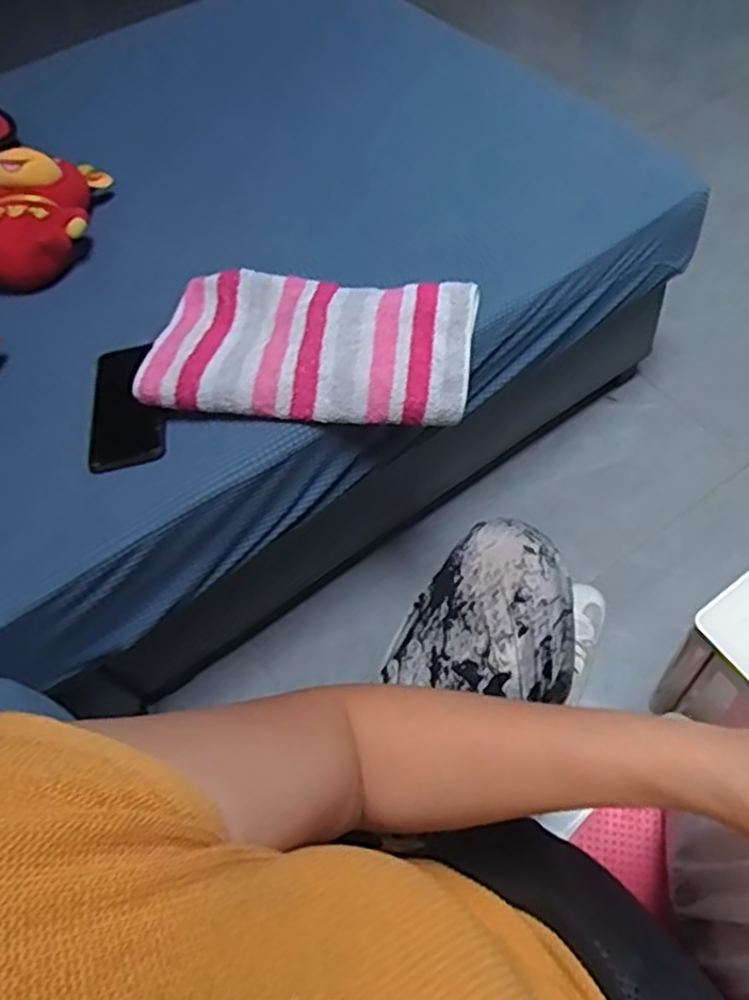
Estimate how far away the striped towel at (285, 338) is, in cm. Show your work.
Opposite edges: (146, 353), (469, 373)
Actual span ≈ 35.5 cm
Span in the image = √((469 − 146)² + (373 − 353)²) = 324 px
Focal length ≈ 700 px
Depth = focal length × actual span / span in the image = 700 × 35.5 / 324 = 76.7 cm
